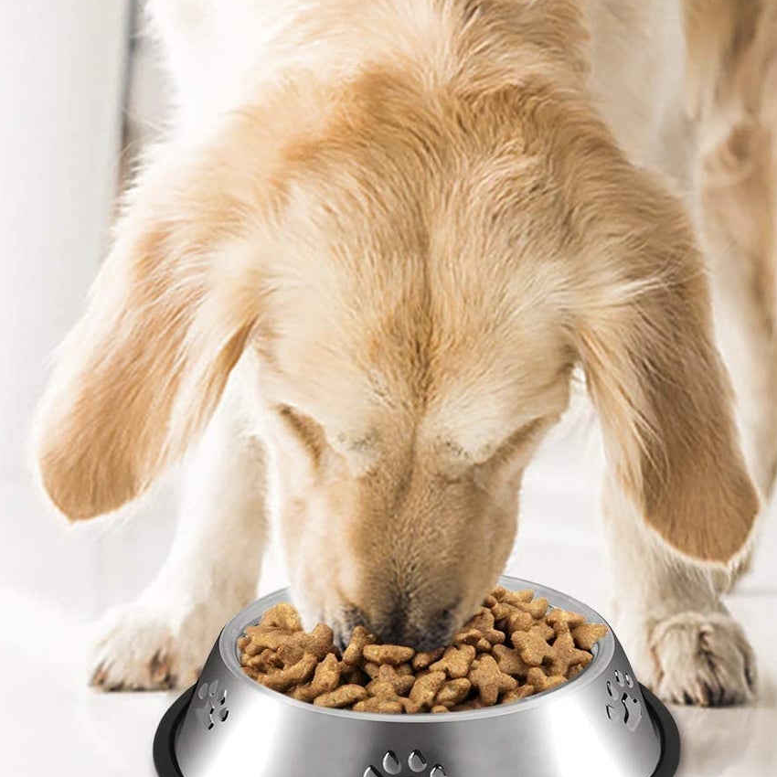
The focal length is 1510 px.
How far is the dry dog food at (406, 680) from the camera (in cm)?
135.3
